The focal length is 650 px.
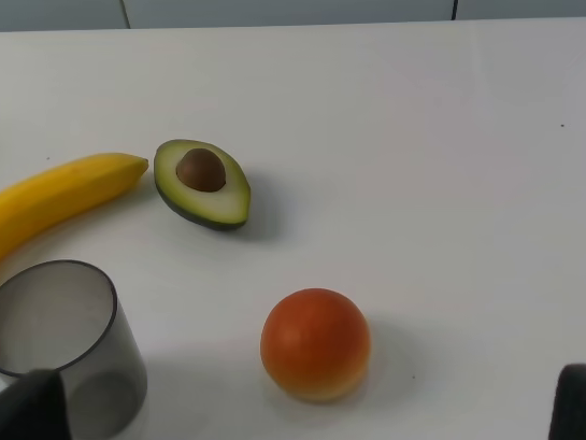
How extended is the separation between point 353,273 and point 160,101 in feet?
0.85

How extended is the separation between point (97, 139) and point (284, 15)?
342mm

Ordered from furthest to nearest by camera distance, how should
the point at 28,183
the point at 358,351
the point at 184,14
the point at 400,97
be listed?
the point at 184,14
the point at 400,97
the point at 28,183
the point at 358,351

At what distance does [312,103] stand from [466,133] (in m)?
0.14

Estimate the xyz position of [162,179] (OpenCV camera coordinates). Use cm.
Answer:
(-9.4, -3.0, 47.4)

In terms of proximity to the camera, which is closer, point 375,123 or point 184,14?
point 375,123

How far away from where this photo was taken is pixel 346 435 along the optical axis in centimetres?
38.5

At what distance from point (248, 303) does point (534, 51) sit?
38.8 centimetres

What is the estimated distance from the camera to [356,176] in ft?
1.73

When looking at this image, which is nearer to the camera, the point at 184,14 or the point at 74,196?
the point at 74,196

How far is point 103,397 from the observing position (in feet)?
1.14

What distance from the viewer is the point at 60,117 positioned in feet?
1.95

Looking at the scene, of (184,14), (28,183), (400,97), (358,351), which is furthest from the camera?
(184,14)

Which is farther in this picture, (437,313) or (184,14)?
(184,14)

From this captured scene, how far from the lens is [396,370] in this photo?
41.2cm

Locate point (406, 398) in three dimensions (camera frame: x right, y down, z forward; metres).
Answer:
(0.069, 0.108, 0.400)

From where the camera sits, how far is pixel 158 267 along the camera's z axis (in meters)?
0.47

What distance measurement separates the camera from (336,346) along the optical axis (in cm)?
36.7

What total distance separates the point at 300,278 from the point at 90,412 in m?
0.17

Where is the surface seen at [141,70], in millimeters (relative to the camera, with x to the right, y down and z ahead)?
(-147, -145, 636)

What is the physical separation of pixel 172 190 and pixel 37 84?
24.7cm

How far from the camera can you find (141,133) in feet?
1.88

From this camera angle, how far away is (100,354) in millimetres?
325
